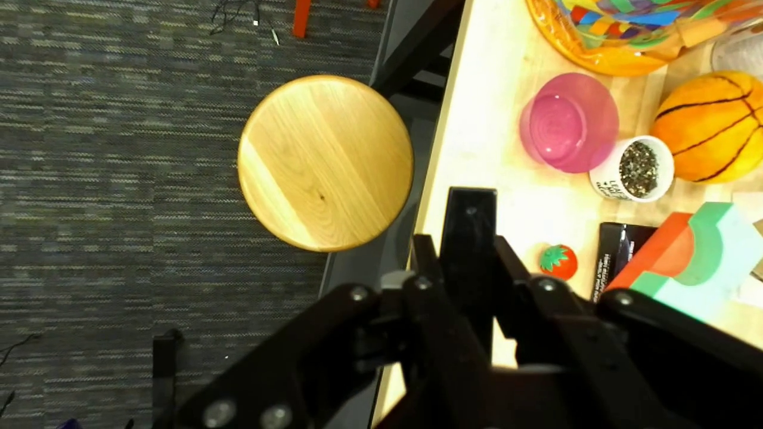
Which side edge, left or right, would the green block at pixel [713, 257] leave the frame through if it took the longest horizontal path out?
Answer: Left.
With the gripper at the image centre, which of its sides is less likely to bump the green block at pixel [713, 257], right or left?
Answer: Left.
